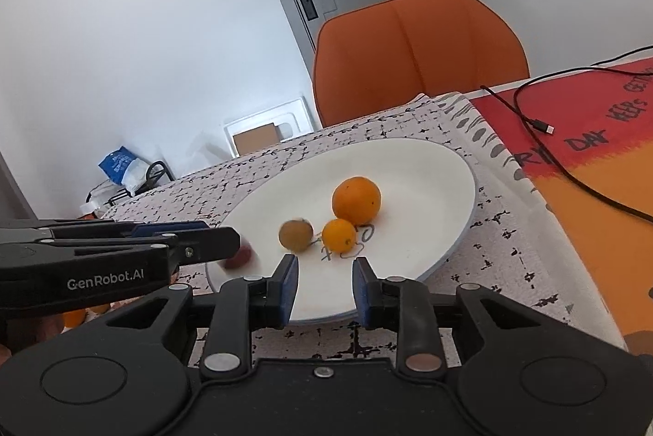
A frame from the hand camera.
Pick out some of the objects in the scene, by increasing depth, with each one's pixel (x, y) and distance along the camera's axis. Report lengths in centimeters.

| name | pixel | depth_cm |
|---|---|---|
| orange fruit | [339, 235] | 24.0 |
| orange fruit | [357, 200] | 25.4 |
| brown round fruit | [296, 235] | 25.5 |
| white plate | [428, 190] | 25.6 |
| brown cardboard box | [261, 137] | 176.9 |

